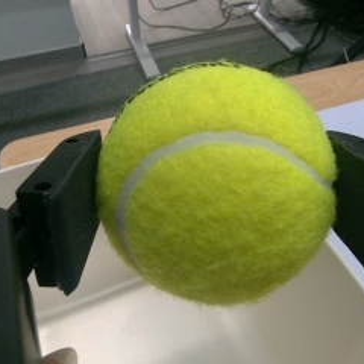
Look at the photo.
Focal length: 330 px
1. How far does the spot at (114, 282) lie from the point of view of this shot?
27.3 centimeters.
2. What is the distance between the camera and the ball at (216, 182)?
7.7 centimeters.
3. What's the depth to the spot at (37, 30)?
160.7 centimeters.
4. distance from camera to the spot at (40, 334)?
25.5 centimeters.
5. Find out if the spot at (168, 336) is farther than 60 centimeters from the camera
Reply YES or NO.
NO.
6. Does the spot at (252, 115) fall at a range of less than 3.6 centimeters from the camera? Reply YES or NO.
NO.
